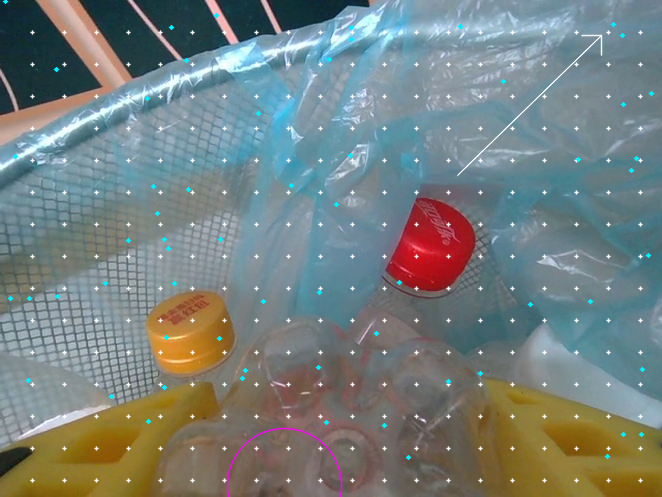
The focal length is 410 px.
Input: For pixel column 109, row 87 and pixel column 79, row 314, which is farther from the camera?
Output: Pixel column 109, row 87 is the more distant one.
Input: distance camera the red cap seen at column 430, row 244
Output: That's 0.125 meters.
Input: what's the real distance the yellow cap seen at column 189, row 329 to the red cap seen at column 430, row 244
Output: Somewhere around 0.086 meters.
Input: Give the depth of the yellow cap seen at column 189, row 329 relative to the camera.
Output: 0.141 meters or so.
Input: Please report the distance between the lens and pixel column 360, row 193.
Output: Pixel column 360, row 193 sits about 0.111 meters away.
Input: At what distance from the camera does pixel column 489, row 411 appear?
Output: I'd say 0.077 meters.
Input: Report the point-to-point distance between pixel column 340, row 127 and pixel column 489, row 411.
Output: About 0.075 meters.
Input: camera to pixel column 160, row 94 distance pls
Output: The depth is 0.121 meters.
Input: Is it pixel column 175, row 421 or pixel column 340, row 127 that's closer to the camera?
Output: I'd say pixel column 175, row 421.
